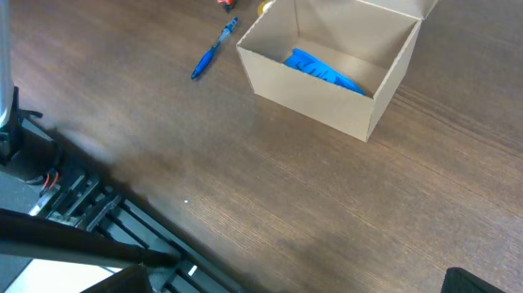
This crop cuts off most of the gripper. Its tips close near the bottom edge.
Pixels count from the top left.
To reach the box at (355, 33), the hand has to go right.
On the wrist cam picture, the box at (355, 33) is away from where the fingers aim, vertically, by 66 millimetres up.
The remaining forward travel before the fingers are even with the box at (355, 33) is 420 millimetres.
